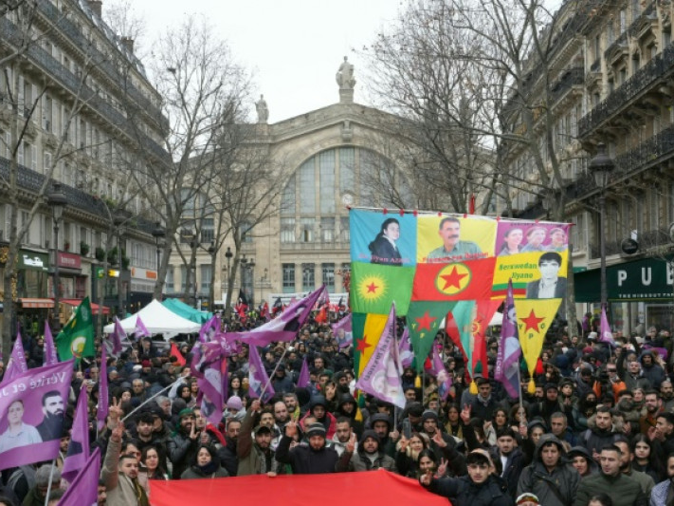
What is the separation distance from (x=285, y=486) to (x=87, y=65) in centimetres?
1748

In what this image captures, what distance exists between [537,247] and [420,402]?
2.66 metres

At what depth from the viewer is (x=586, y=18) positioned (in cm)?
2502

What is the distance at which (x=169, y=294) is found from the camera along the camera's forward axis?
76606 mm

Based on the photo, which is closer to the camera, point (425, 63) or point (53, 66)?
point (425, 63)

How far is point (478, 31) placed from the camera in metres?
22.7

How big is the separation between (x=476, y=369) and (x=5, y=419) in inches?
385

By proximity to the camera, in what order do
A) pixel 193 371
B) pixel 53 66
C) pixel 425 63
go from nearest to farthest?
pixel 193 371 < pixel 425 63 < pixel 53 66

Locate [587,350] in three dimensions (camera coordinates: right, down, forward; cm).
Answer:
(460, 179, 1845)

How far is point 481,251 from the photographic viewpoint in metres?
12.7

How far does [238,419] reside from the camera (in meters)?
10.1

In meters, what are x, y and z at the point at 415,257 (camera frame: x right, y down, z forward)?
(0.97, 0.06, 12.31)

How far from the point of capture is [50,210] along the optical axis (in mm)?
38480

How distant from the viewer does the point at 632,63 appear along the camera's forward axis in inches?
1365

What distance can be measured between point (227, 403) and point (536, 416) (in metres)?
3.41

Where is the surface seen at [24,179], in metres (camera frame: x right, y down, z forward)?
(-11.23, -2.62, 35.60)

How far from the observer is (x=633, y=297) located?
2805 cm

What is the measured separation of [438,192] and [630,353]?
29.5 m

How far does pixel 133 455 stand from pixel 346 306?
4829 cm

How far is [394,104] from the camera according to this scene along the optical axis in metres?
30.4

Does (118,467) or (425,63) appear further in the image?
(425,63)

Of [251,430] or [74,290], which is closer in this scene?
[251,430]

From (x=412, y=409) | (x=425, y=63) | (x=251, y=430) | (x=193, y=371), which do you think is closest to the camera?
(x=251, y=430)
